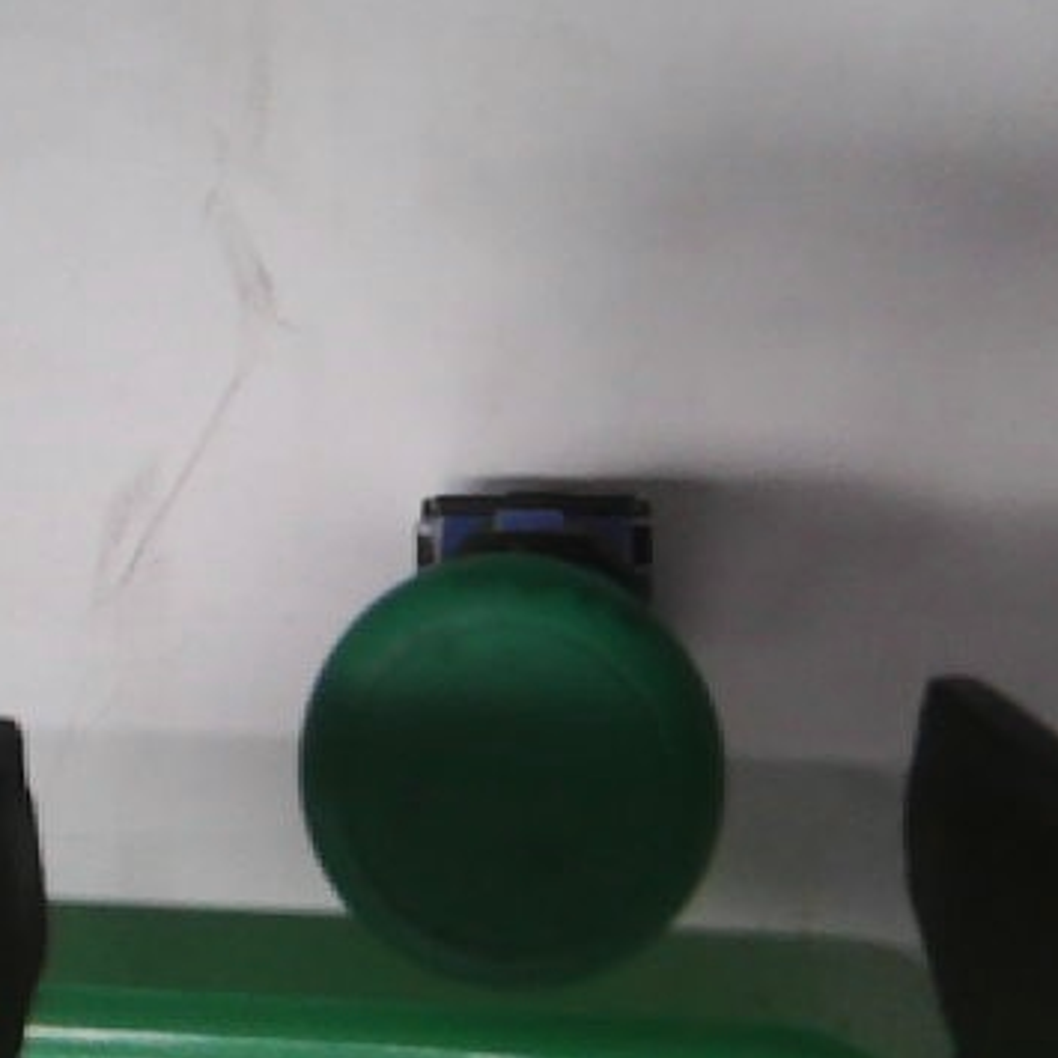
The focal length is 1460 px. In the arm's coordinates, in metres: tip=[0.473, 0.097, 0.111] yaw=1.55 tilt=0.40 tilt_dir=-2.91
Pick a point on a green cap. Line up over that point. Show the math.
Green cap: pixel (517, 761)
Spot straight below the gripper: (512, 768)
Offset right in the picture: about 0.001 m
Offset up in the picture: about 0.000 m
Picture right, in the arm's axes = (cos(yaw), sin(yaw)) = (cos(1.55), sin(1.55)) = (0.021, 1.000)
Picture up, in the arm's axes = (-sin(yaw), cos(yaw)) = (-1.000, 0.021)
Move = offset right * picture right + offset up * picture up = 0.001 * (0.021, 1.000) + 0.000 * (-1.000, 0.021) = (0.000, 0.001) m
Goal = tip + move = (0.473, 0.097) + (0.000, 0.001) = (0.473, 0.098) m
Distance to move = sqrt(0.000^2 + 0.001^2) = 0.001 m
Lined up already (within 0.02 m)? 0.001 < 0.02, so yes
